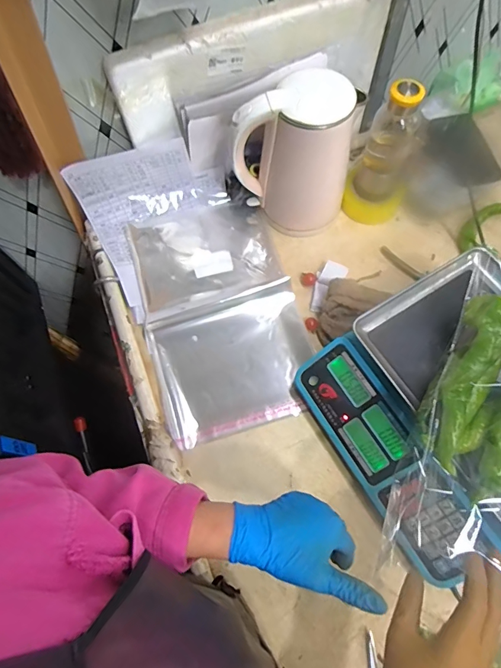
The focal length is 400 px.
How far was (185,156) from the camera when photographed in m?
0.702

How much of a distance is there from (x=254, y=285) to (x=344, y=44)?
1.343 feet

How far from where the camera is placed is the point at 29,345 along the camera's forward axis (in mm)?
701

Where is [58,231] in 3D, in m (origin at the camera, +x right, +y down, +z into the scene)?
(-0.384, -0.205, 0.797)

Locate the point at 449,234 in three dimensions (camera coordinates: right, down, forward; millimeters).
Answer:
(365, -182, 733)

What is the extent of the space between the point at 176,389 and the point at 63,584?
1.297 ft

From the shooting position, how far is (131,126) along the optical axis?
621 millimetres

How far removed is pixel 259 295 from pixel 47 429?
415 millimetres

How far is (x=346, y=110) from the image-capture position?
56.0 centimetres

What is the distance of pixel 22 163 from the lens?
21.65 inches

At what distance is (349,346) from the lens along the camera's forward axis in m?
0.560

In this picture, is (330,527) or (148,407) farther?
(148,407)

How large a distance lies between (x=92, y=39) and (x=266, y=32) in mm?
243

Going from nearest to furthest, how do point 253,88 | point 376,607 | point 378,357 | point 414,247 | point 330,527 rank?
point 376,607 < point 330,527 < point 378,357 < point 253,88 < point 414,247

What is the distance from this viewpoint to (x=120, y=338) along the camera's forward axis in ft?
2.147

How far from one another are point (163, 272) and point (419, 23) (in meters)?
0.632

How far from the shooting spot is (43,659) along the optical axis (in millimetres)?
196

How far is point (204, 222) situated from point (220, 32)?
1.034 ft

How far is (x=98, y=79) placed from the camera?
0.576m

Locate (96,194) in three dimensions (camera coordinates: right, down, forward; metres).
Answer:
(-0.276, -0.251, 0.717)

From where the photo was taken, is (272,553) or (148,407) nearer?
(272,553)

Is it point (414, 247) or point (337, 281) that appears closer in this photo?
point (337, 281)

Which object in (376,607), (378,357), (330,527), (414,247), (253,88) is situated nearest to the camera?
(376,607)
